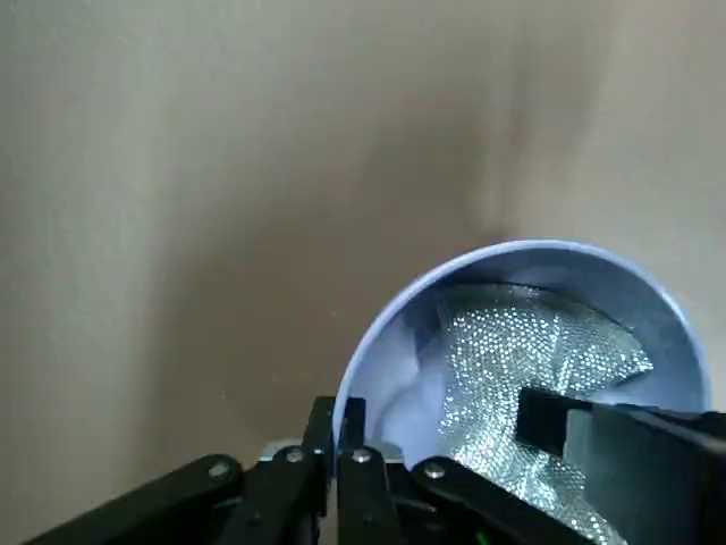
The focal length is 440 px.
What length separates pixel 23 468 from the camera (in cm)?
18.5

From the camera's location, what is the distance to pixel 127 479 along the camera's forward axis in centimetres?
19.2

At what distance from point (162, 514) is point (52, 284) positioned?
12.7 centimetres

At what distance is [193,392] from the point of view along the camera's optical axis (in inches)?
7.45

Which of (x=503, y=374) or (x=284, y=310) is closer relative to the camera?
(x=503, y=374)

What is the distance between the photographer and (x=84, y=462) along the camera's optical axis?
0.617 ft

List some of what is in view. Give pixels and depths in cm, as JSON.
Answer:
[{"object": "silver sponge cloth", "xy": [511, 368], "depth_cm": 16.4}]

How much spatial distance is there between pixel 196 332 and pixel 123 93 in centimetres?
9.6

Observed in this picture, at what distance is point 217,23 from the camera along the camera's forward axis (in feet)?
0.54

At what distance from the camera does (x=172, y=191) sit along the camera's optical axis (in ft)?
0.57

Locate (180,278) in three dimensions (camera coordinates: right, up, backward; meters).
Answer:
(-0.075, 0.000, -0.179)

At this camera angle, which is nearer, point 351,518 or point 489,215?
point 351,518

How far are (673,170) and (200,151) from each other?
20.4 cm

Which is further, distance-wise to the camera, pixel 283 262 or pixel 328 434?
pixel 283 262

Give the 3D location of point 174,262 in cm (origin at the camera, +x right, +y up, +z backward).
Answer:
(-7.7, 0.6, -17.8)

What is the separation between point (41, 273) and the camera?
0.565ft

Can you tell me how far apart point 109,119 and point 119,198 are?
29 mm

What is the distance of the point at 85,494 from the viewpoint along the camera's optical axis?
191 millimetres
